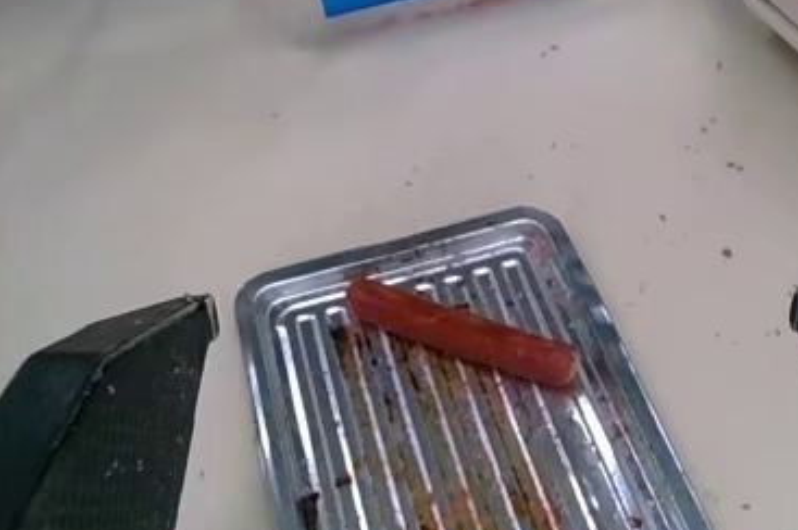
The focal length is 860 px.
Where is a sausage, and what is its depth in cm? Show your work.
Position in the image: (451, 331)
Opposite edges: (348, 296), (577, 372)
Size in pixels = sqrt((577 - 348)^2 + (372 - 296)^2) = 241 px
Physical size: about 8.9 cm
Distance from the camera = focal length * physical size / size in pixels = 860 * 8.9 / 241 = 31.8 cm
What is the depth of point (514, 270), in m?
0.35
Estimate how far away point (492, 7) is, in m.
0.46
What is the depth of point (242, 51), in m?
0.44
